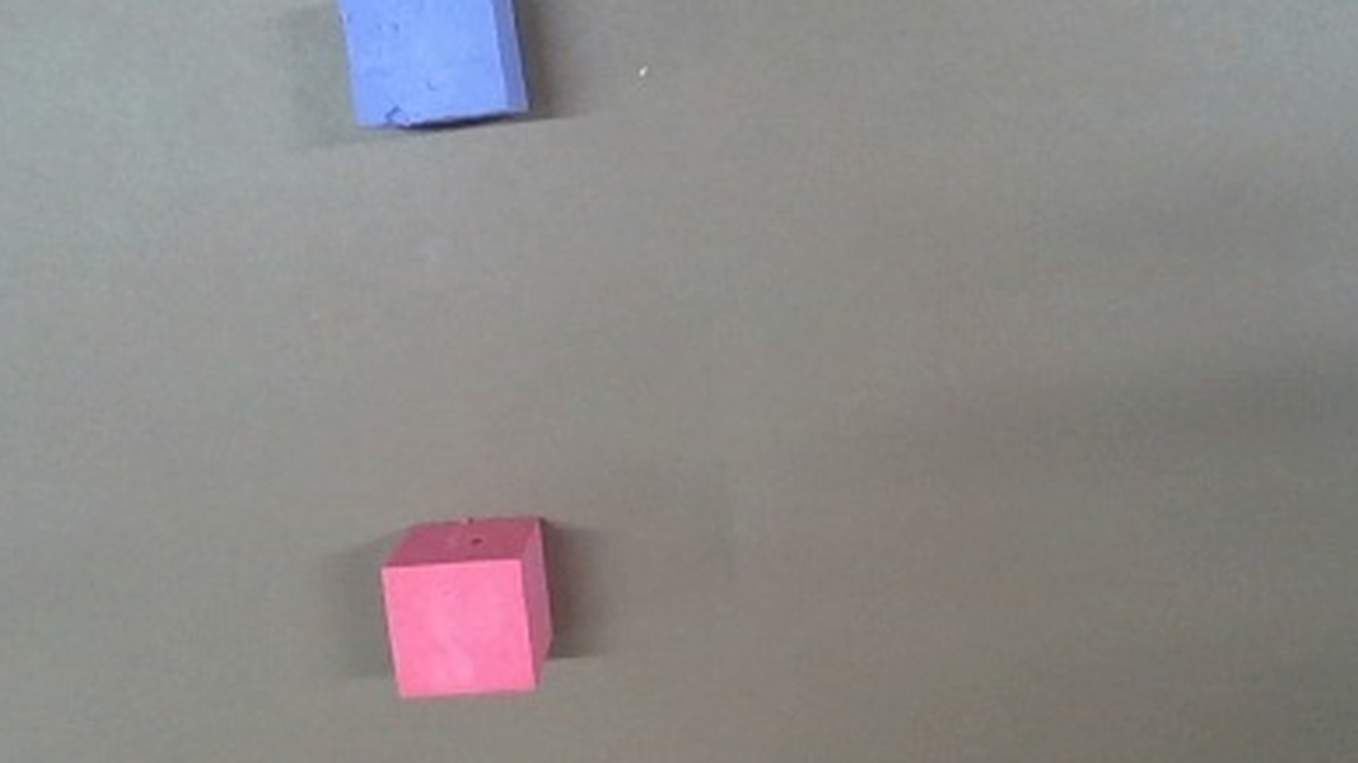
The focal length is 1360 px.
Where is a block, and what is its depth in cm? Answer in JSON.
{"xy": [467, 589], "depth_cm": 57.4}
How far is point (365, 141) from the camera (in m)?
0.600
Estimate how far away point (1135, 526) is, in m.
0.624
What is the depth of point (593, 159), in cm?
60.0
